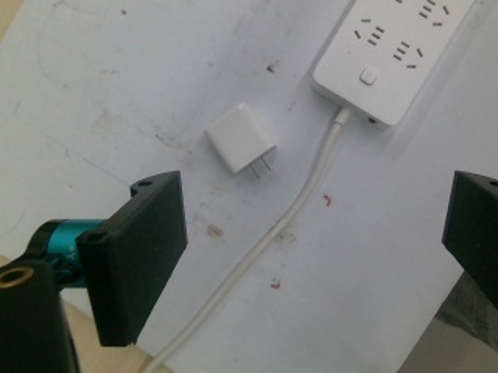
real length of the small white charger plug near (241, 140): 67 mm.
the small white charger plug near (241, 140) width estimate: 45 mm.
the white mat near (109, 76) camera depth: 332 mm.
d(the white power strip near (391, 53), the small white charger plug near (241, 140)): 150 mm.
